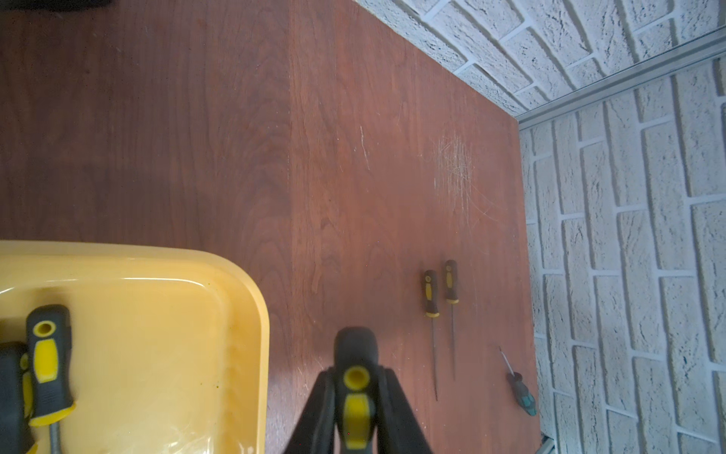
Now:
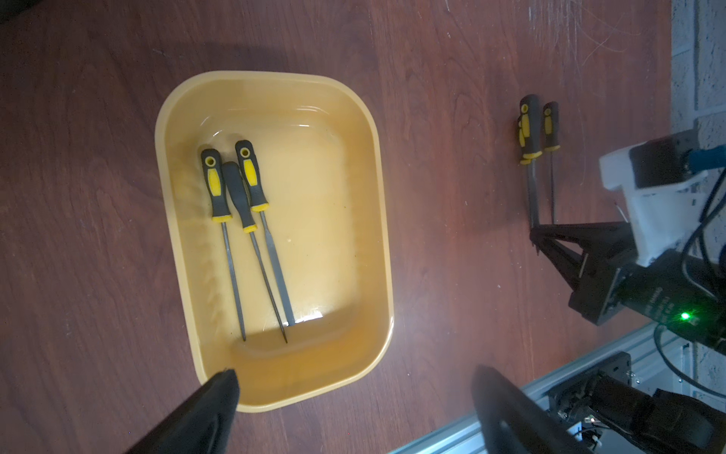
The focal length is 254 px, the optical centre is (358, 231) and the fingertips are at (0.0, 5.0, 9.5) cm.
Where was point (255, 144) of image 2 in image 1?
[79, 305]
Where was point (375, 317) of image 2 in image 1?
out of view
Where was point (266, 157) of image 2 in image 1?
[99, 322]
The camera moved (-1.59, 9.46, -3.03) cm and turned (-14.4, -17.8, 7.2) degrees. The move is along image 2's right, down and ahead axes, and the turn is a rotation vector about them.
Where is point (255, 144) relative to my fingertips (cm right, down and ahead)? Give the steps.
Same point in image 1: (79, 305)
Lens distortion: small, but non-square pixels can throw off triangulation
Estimated depth ≈ 25.0 cm
Right of the camera ≈ -10.1 cm
Down from the camera ≈ -8.1 cm
Offset = (right, down, depth) − fingertips = (-10.1, -8.1, 25.0) − (0.0, 5.0, 9.5) = (-10.1, -13.1, 15.5) cm
Is that point where the fingertips would close? no
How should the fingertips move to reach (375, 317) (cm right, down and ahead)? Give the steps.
Same point in image 1: out of view, so can't triangulate
Estimated depth ≈ 25.9 cm
Right of the camera ≈ 1.8 cm
Down from the camera ≈ 8.2 cm
Offset = (right, down, depth) − fingertips = (1.8, 8.2, 25.9) − (0.0, 5.0, 9.5) = (1.8, 3.2, 16.4) cm
Is that point where the fingertips would close? no
